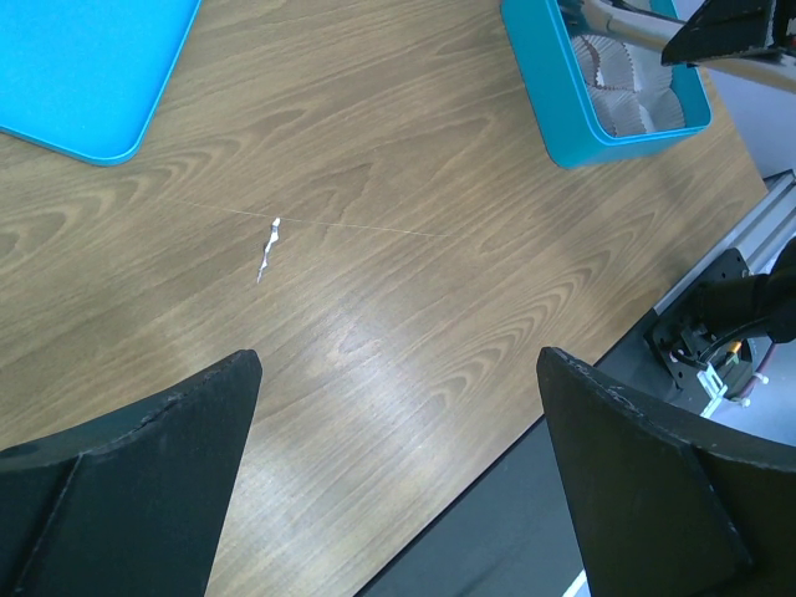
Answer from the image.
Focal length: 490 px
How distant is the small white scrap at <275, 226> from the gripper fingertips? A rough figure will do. Distance is 9 inches.
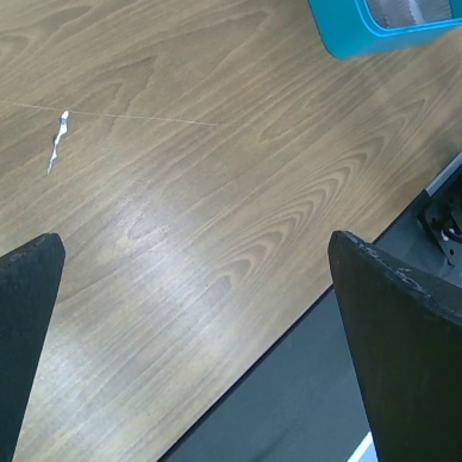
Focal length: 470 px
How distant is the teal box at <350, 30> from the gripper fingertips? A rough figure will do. Distance is 14 inches.
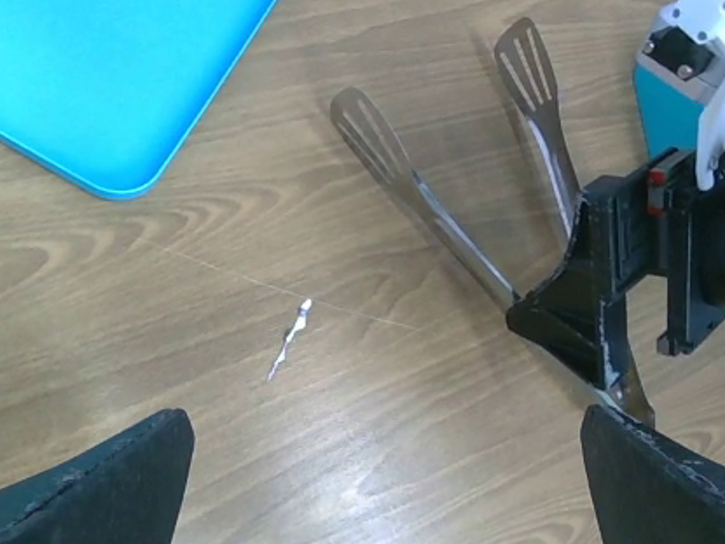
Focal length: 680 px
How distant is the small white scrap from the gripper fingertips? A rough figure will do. Distance is 9 inches.
